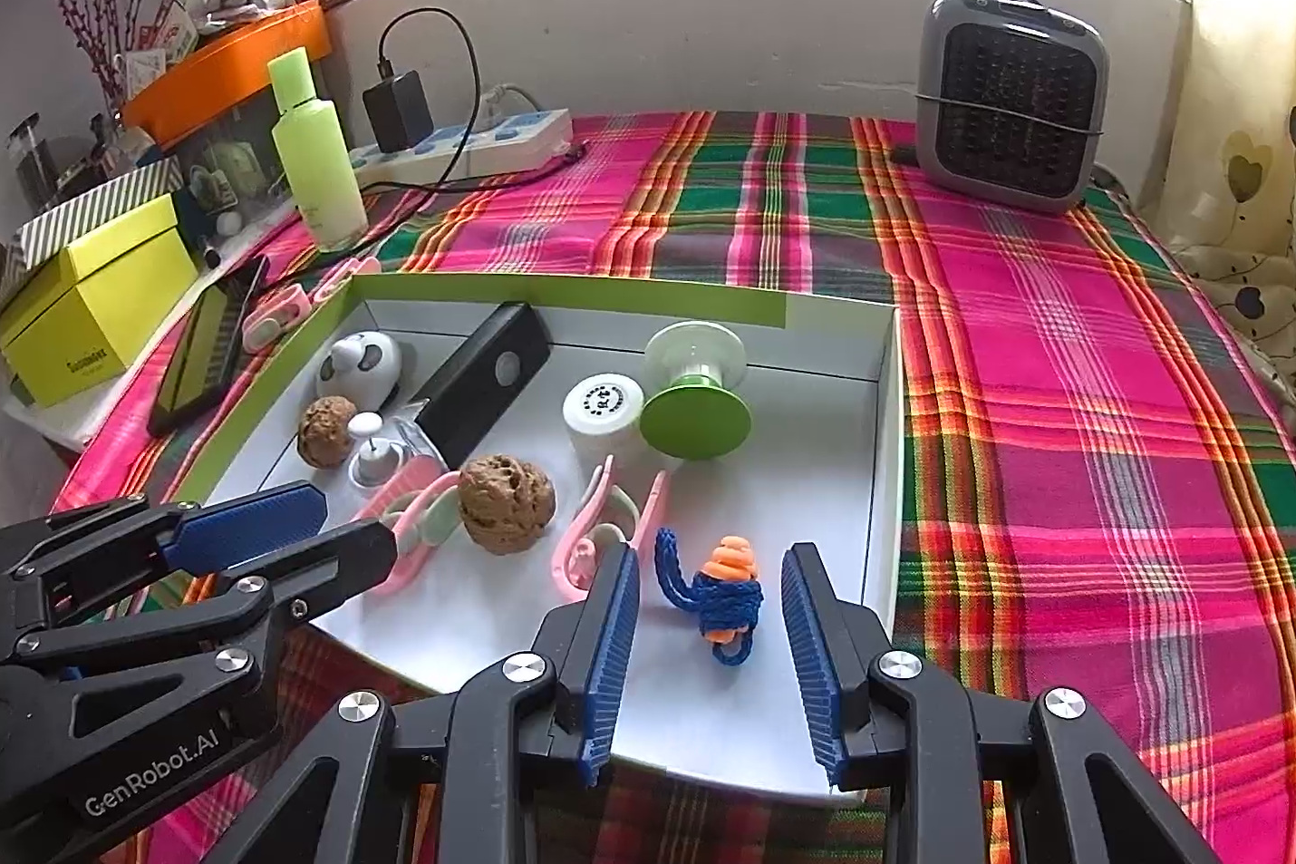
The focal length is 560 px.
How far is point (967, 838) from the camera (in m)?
0.044
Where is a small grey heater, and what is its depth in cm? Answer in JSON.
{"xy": [1013, 76], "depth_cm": 23.7}
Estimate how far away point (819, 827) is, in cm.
10.5
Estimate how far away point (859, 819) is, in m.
0.105
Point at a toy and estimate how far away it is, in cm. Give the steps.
Pixel: (726, 596)
Opposite edges: (663, 592), (760, 604)
Apparent span = sqrt((760 - 663)**2 + (604 - 592)**2) = 98 px
True span ~ 2.5 cm
Depth = focal length * true span / apparent span = 560 * 2.5 / 98 = 14.3 cm
